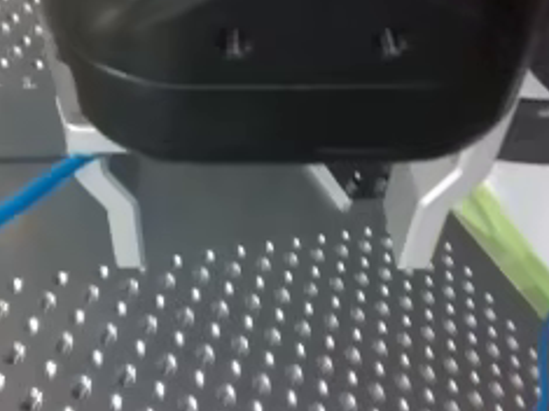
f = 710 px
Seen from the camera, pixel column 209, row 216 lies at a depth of 36.9 cm.
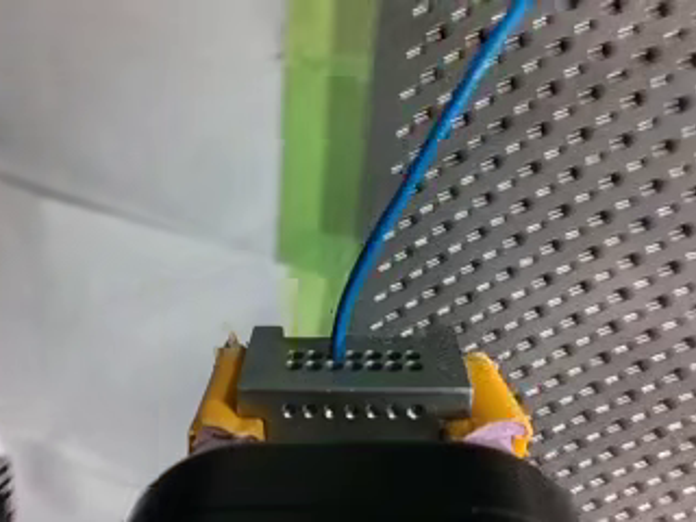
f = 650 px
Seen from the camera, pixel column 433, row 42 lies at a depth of 34.0 cm.
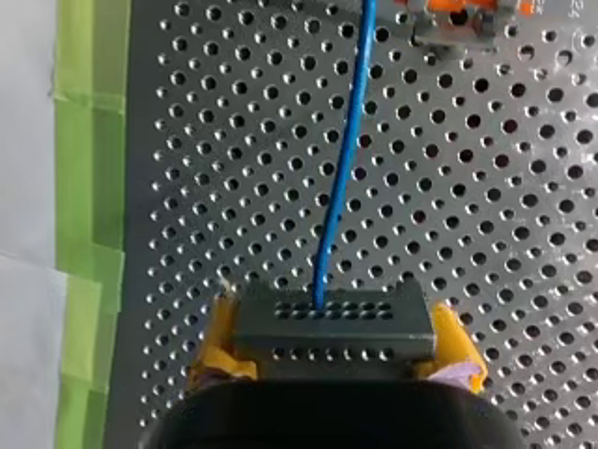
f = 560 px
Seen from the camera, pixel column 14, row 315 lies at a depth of 43.0 cm.
